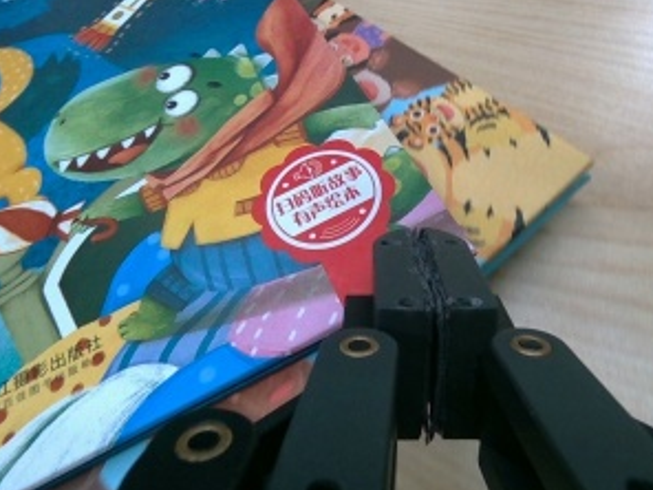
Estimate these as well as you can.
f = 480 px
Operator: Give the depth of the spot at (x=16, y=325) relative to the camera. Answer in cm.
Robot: 11.7 cm
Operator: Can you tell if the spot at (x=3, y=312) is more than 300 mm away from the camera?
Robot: no
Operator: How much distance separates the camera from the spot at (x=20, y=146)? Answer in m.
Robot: 0.166 m
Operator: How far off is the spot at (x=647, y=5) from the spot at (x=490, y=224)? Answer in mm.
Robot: 126 mm
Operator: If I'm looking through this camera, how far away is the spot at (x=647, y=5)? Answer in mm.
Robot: 168 mm
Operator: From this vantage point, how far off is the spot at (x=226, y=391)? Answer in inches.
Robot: 3.8 in
